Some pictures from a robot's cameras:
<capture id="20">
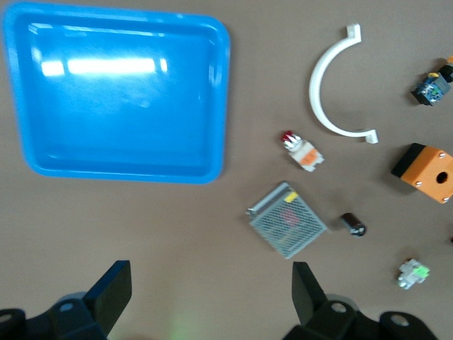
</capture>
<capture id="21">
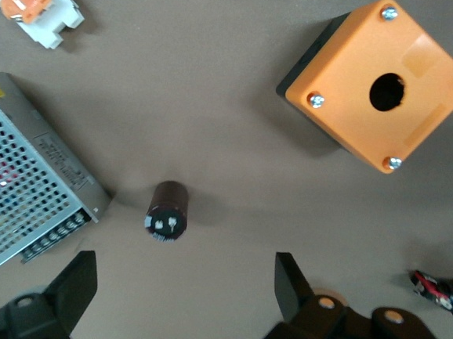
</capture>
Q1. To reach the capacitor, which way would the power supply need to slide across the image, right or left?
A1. right

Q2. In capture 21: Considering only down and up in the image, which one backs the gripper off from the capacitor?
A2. down

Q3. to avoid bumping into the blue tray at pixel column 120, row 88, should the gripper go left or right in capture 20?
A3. right

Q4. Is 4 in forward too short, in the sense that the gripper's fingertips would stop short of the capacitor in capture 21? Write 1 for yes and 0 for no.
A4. 0

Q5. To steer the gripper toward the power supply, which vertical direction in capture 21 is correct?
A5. up

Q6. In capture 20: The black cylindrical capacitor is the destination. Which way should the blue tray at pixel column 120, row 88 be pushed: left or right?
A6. right

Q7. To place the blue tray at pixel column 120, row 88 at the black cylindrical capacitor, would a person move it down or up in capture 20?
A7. down

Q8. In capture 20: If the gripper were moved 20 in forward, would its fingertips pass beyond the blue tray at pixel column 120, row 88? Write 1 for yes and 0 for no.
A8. 1

